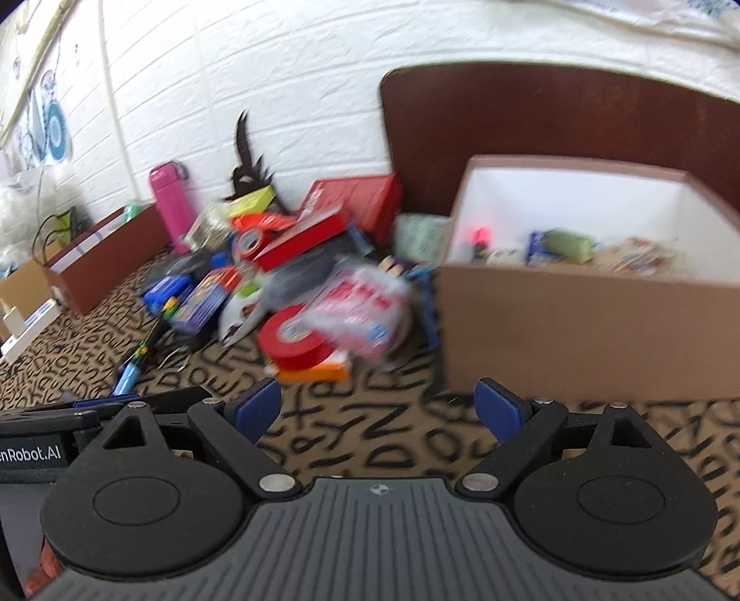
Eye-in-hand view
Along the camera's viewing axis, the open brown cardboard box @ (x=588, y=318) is 7.3 inches out.
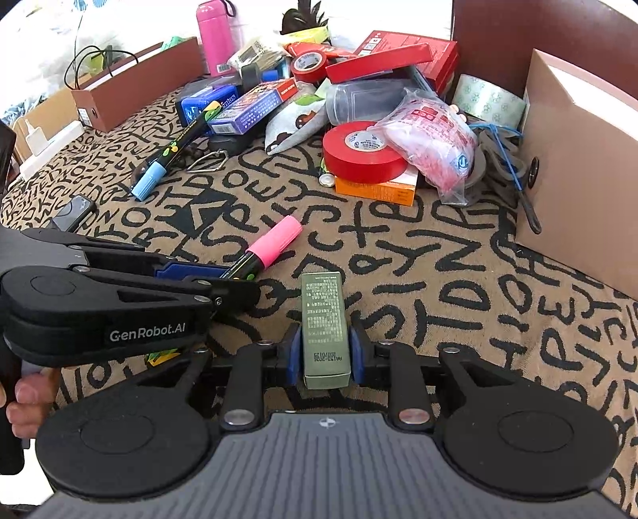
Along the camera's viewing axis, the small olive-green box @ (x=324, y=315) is 5.3 inches out.
